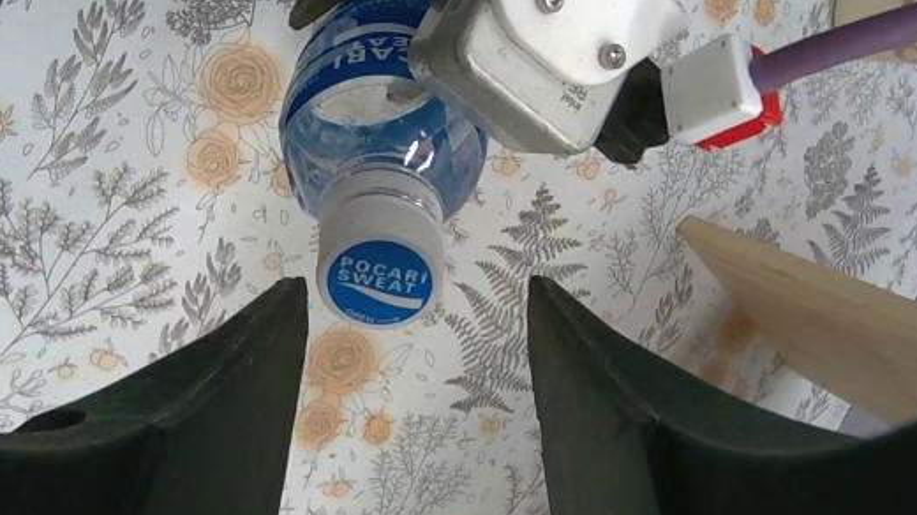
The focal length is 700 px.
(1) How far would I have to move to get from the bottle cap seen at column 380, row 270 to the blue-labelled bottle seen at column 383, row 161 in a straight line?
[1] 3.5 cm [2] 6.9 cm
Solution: [1]
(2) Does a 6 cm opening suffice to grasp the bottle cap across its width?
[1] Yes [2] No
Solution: [1]
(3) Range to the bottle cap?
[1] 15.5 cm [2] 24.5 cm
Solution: [1]
